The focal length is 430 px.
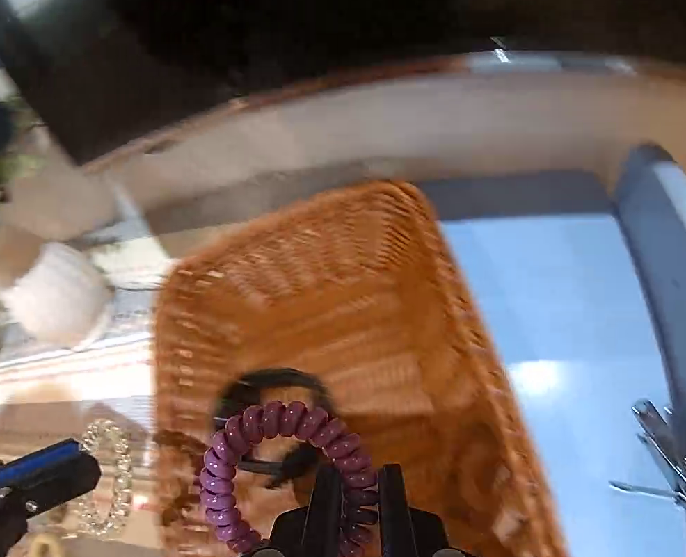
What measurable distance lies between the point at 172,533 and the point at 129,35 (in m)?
0.252

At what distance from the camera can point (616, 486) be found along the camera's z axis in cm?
18.6

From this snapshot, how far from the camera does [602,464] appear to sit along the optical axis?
197mm

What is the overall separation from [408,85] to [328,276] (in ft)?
0.517

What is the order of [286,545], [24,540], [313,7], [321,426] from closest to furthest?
[286,545] → [321,426] → [313,7] → [24,540]

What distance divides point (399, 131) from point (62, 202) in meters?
0.361

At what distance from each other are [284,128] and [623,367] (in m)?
0.308

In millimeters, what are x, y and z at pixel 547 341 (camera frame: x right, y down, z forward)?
(132, 36, 253)

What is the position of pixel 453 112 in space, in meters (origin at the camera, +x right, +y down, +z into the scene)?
(0.083, -0.134, 0.313)

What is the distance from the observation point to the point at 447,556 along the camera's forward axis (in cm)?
6.8

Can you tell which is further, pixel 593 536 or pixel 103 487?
pixel 103 487

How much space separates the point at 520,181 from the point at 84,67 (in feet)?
1.084

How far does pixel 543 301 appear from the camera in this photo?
0.271m

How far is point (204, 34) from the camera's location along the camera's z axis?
0.172 m

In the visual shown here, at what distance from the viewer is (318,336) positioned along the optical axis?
28.8 centimetres

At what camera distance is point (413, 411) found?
238 mm

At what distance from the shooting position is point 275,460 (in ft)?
0.705

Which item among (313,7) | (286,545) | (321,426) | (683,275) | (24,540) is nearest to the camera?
(286,545)

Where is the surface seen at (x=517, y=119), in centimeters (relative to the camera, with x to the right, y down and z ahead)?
(13.4, -13.3, 30.7)

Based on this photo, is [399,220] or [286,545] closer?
[286,545]

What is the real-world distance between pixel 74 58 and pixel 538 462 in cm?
30.2

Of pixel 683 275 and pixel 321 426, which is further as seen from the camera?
pixel 683 275

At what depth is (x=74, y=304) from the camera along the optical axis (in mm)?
342
